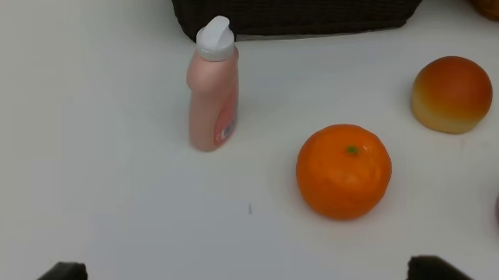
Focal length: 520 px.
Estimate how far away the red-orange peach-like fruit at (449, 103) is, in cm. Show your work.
Actual size ≈ 6.6 cm
Opposite edges: (443, 132), (460, 57)
Apparent size = √((460 - 443)² + (132 - 57)²) = 77 px
Distance from the camera = focal length · actual size / apparent size = 520 · 6.6 / 77 = 44.6 cm
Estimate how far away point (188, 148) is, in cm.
45.4
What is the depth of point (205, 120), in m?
0.422
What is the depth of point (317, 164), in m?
0.391
